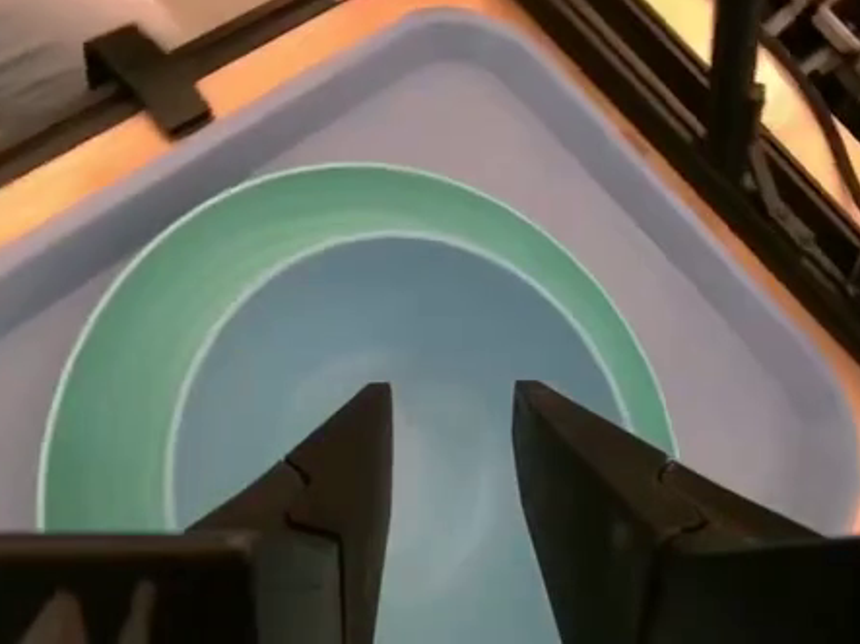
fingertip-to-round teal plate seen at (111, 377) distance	152 mm.
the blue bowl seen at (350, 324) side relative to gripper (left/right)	Left.
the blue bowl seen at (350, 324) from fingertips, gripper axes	Left by 24 mm, down by 32 mm, forward by 109 mm.
